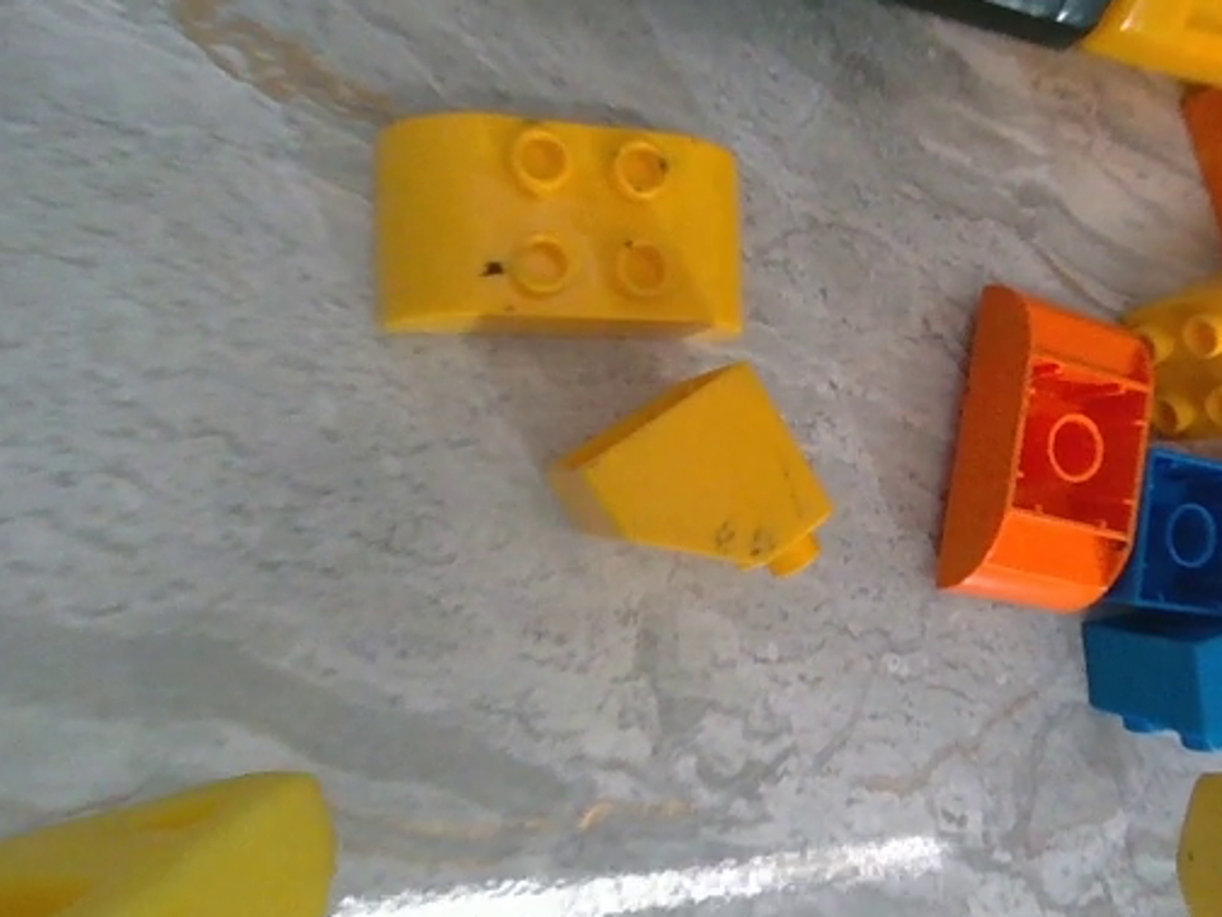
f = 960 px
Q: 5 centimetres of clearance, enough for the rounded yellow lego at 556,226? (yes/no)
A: Yes.
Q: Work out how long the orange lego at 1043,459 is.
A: 5.9 centimetres.
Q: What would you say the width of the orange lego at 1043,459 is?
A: 3.7 centimetres.
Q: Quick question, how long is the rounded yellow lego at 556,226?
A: 6.0 centimetres.
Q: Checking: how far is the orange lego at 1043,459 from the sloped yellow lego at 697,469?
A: 7.4 centimetres.
